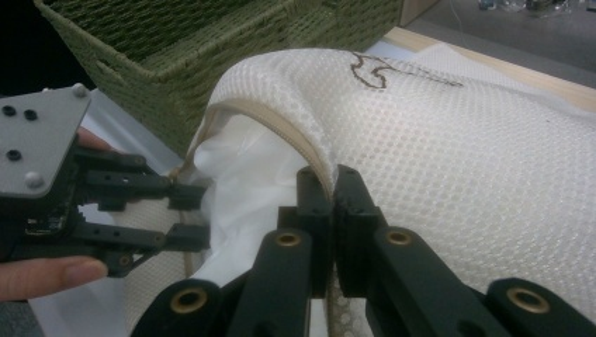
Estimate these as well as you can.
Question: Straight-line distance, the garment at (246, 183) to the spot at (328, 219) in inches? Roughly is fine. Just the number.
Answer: 4

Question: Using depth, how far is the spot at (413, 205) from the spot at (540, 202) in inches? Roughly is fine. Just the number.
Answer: 3

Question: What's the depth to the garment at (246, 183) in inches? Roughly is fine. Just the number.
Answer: 7

